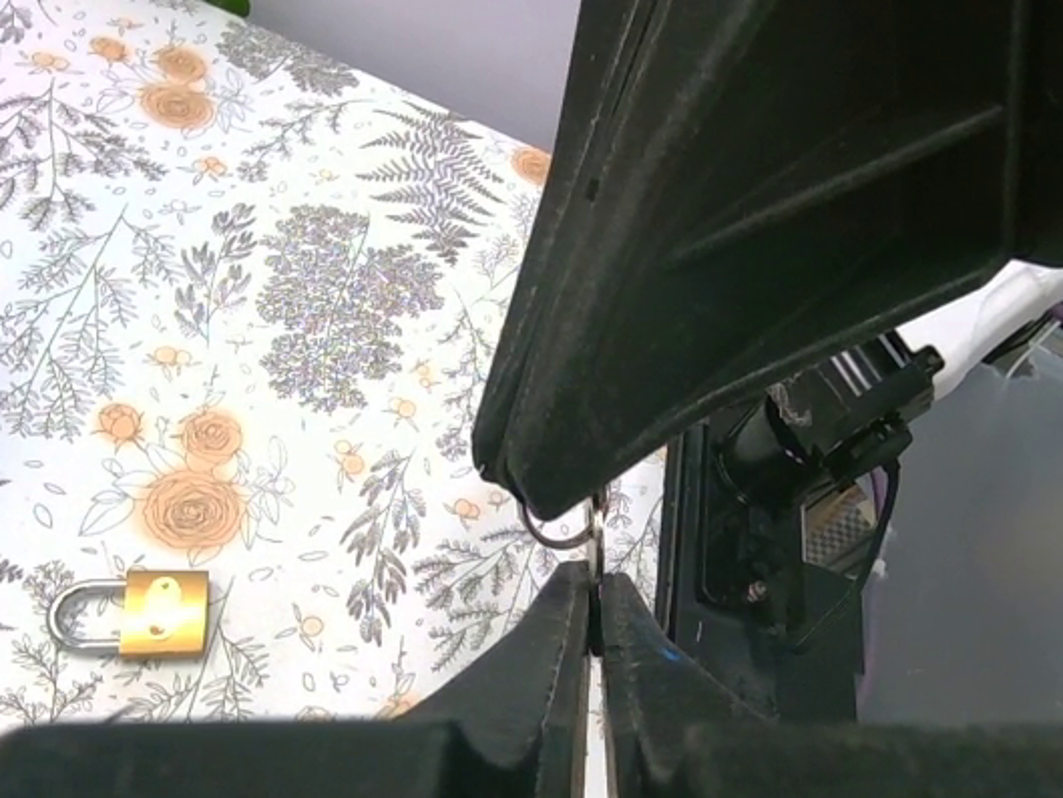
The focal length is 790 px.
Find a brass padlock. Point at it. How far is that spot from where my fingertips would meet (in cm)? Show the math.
Where the fingertips would meet: pixel (596, 585), depth: about 14.9 cm
Brass padlock: pixel (165, 604), depth: about 32.4 cm
Forward = object depth - fingertip depth = 32.4 - 14.9 = 17.5 cm
Right of the fingertips: about -18.0 cm
Down from the fingertips: about 2.9 cm
Distance = sqrt(forward^2 + right^2 + down^2) = sqrt(17.5^2 + (-18.0)^2 + 2.9^2) = 25.3 cm
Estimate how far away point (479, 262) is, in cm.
51.3
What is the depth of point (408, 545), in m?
0.39
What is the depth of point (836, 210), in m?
0.11
